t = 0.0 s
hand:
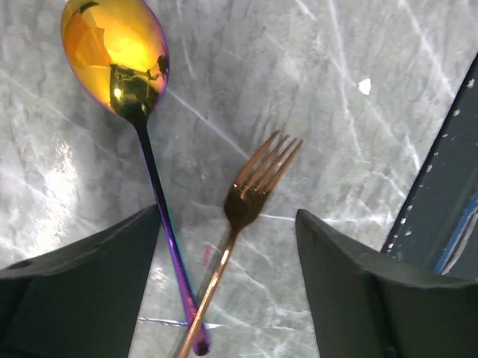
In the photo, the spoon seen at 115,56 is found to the left of the gripper.
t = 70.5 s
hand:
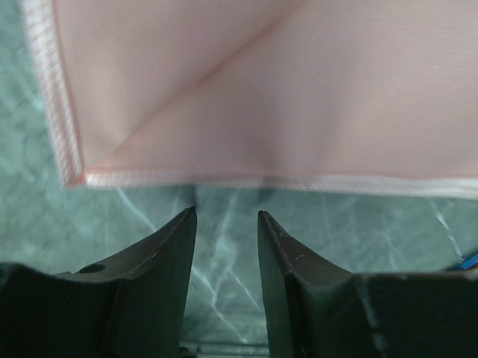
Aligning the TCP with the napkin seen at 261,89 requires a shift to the right.
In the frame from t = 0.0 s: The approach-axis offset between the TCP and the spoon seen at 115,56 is 2 centimetres.
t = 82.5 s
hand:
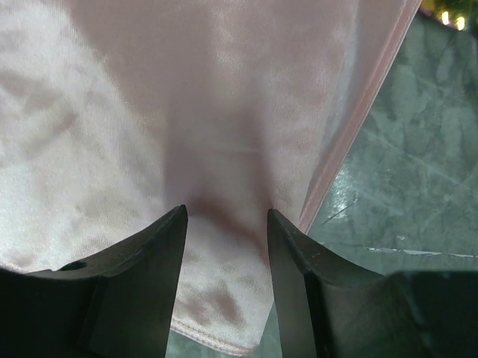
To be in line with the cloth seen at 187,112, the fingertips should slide 2 centimetres to the left.
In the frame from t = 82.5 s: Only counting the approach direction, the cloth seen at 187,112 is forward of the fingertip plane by 4 centimetres.
